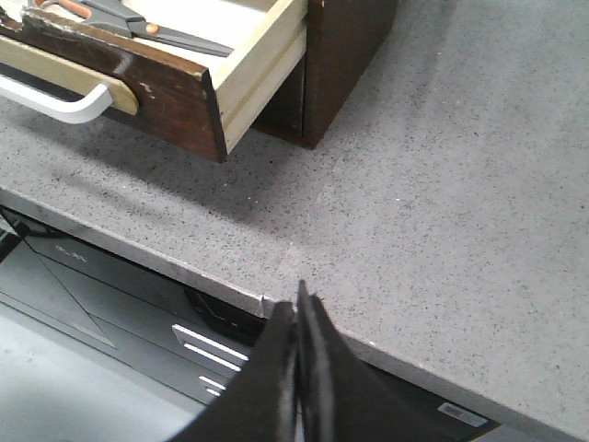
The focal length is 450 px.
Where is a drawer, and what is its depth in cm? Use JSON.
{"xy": [197, 100], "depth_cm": 27.5}
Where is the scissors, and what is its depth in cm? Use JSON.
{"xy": [111, 16], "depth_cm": 39.1}
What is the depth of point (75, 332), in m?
1.086
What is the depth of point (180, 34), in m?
0.382
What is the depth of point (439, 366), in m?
0.345
